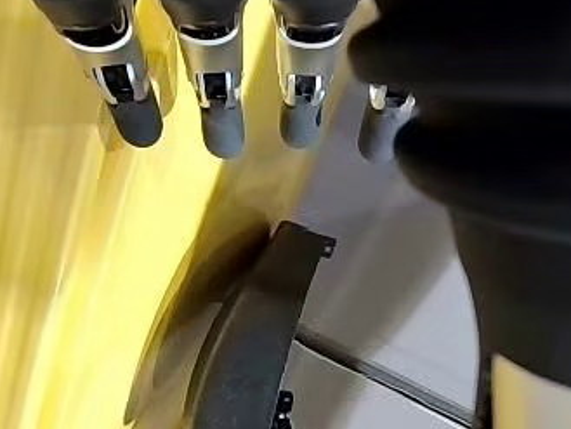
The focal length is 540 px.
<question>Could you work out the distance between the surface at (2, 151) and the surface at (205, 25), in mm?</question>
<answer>Approximately 64 millimeters.</answer>
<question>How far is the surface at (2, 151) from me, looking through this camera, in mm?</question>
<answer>Approximately 142 millimeters.</answer>
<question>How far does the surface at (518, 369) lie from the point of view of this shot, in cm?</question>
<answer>Approximately 6.2 centimeters.</answer>
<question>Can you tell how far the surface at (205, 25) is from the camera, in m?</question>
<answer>Approximately 0.129 meters.</answer>
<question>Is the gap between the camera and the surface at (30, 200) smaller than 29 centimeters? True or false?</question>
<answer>True.</answer>
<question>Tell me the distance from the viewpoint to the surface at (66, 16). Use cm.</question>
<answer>Approximately 10.4 centimeters.</answer>
